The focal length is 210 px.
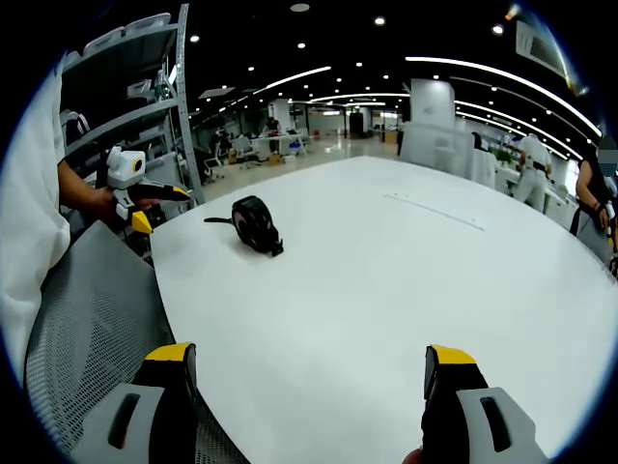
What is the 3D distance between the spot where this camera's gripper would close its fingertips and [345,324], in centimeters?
9.5

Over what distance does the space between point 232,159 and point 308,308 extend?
5.446 meters

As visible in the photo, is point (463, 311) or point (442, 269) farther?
point (442, 269)

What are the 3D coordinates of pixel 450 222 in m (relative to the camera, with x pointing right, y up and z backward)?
(0.305, 0.050, -0.375)

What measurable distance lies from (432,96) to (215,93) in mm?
5474

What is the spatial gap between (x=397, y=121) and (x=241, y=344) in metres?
6.267

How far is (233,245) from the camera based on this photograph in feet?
1.185

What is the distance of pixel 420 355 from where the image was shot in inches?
6.54

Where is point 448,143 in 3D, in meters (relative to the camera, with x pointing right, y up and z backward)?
(0.758, 0.568, -0.846)

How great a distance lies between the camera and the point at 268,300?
247 mm

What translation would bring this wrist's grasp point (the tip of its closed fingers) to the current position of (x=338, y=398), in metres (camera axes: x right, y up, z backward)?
(0.019, -0.073, -0.017)

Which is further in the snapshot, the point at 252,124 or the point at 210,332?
the point at 252,124

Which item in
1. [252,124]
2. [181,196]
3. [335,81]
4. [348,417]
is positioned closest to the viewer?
[348,417]

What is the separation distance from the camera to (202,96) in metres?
3.942

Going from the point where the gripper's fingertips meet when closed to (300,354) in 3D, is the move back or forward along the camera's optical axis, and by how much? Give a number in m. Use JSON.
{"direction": "forward", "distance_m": 0.059}

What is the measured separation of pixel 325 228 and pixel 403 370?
27.9 cm

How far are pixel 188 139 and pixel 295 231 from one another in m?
0.935

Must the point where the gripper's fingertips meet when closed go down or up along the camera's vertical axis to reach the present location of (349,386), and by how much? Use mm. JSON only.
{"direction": "down", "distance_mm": 66}

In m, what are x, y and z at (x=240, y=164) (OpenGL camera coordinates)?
(-1.750, 1.989, -4.543)

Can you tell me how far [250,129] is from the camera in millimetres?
5262

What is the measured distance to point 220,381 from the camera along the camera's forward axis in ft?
0.511

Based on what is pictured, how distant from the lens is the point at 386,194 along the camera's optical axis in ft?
1.669

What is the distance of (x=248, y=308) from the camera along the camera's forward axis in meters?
0.237

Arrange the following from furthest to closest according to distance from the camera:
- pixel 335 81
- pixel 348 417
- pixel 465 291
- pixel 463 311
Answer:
1. pixel 335 81
2. pixel 465 291
3. pixel 463 311
4. pixel 348 417

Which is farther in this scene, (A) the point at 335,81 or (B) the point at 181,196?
(A) the point at 335,81

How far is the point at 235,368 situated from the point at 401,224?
0.368 m

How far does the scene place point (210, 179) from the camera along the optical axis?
3.789 meters
